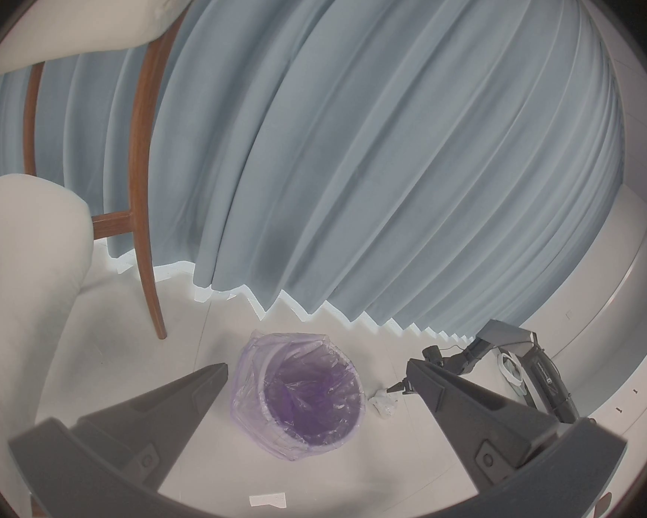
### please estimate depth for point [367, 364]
~73.3 cm

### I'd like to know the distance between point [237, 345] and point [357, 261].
~52.8 cm

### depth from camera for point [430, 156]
~43.9 cm

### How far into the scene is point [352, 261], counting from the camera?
~62.3 cm

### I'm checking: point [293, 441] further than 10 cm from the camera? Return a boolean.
True

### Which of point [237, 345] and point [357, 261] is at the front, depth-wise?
Point [237, 345]

